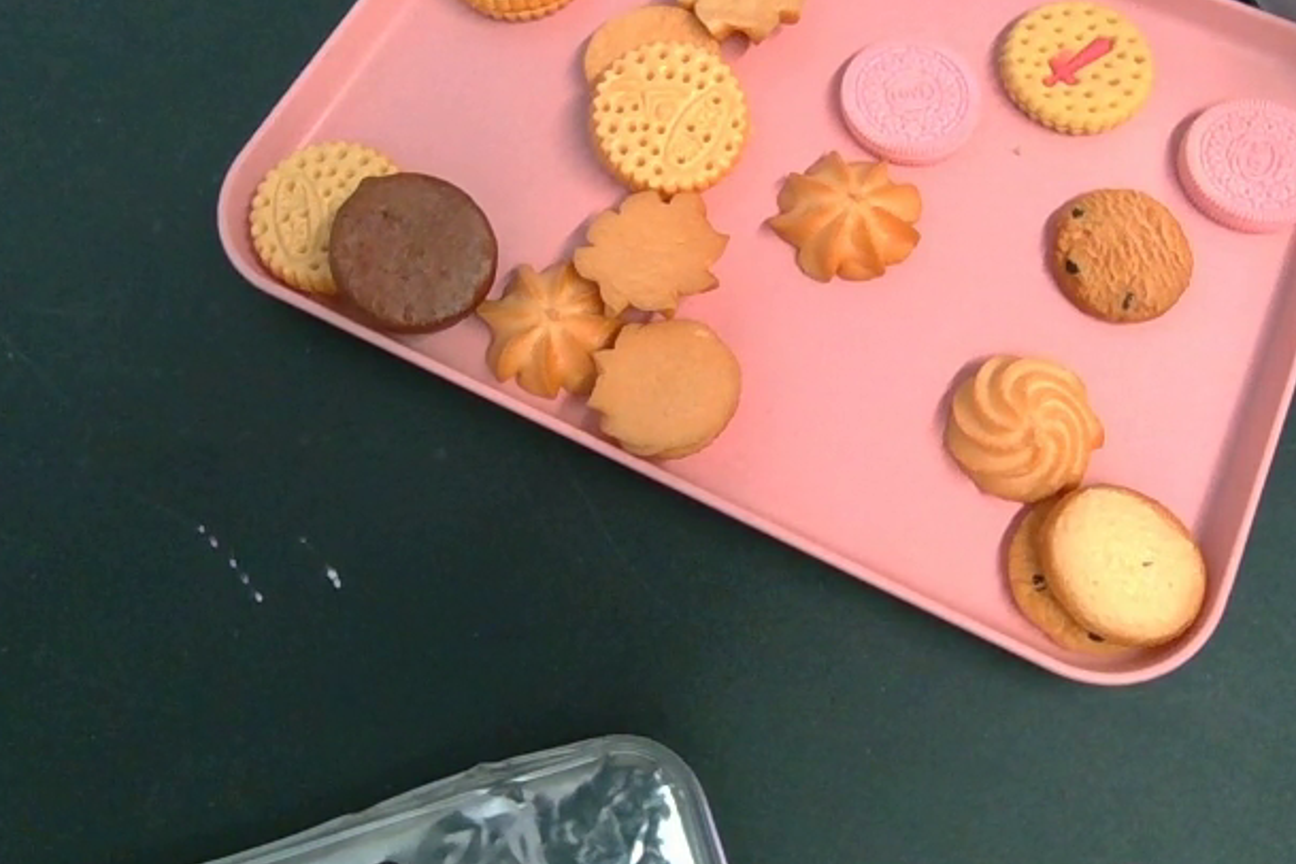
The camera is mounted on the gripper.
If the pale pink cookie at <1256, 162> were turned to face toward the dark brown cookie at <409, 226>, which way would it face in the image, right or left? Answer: Left.
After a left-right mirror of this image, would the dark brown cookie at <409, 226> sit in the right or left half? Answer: Right.
